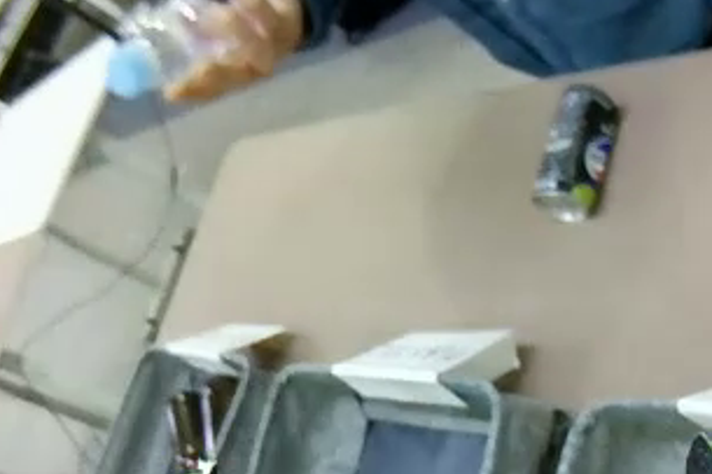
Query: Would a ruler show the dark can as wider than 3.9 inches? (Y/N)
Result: N.
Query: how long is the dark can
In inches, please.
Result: 5 inches.
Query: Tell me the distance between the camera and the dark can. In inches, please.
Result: 28 inches.
